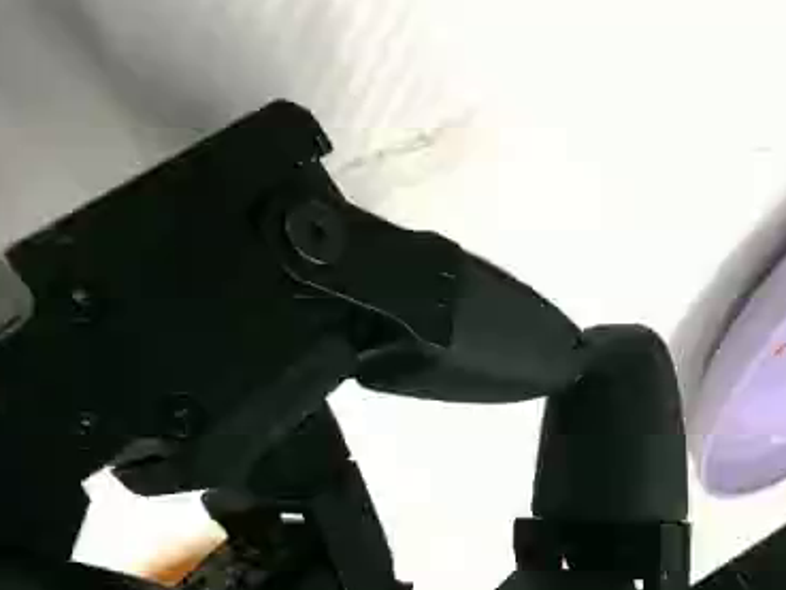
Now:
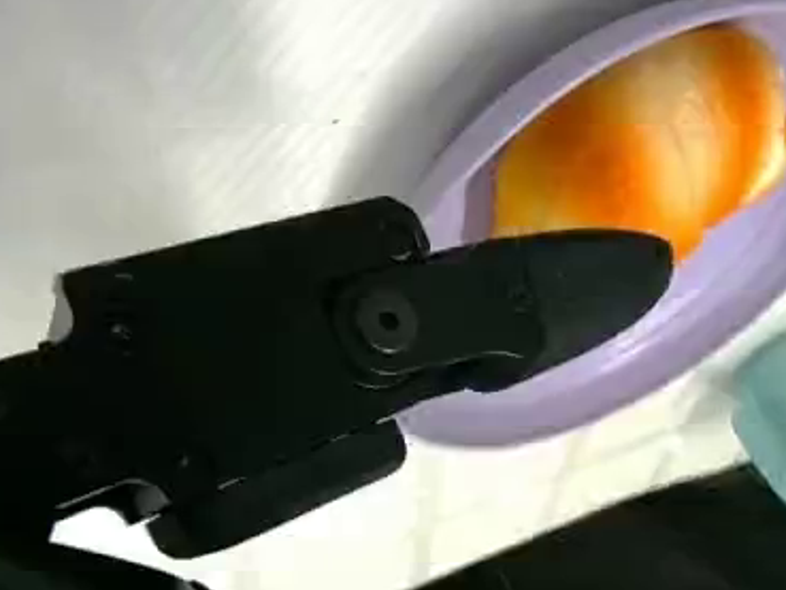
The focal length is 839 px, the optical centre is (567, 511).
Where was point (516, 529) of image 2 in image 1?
[760, 531]
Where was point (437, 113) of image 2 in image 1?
[744, 274]
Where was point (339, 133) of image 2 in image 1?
[678, 311]
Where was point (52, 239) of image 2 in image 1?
[498, 440]
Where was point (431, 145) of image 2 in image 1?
[737, 295]
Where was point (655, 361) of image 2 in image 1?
out of view
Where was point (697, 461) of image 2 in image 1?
out of view
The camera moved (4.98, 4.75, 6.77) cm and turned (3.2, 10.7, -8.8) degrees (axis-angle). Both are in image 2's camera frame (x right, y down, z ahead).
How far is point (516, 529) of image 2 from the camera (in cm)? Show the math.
Same point in image 1: (760, 531)
Lens distortion: small
Corrected for the turn = (760, 531) rotated by (-3.2, -10.7, 8.8) degrees = (592, 594)
Disparity in x = 592 - 516 = 76 px
Pixels from centre = 592 - 567 = 25 px
Depth = (focal length * move right - pixels from centre * move ahead) / disparity = (839 * 4.98 - 25 * 6.77) / 76 = (4178.22 - 169.25) / 76 = 4008.97 / 76 = 52.7 cm
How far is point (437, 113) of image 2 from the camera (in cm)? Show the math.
Same point in image 1: (744, 274)
Lens distortion: small
Corrected for the turn = (744, 274) rotated by (-3.2, -10.7, 8.8) degrees = (613, 346)
Disparity in y = 346 - 113 = 233 px
Pixels from centre = 346 - 511 = -165 px
Depth = (focal length * move down - pixels from centre * move ahead) / disparity = (839 * 4.75 - (-165) * 6.77) / 233 = (3985.25 - (-1117.05)) / 233 = 5102.3 / 233 = 21.9 cm
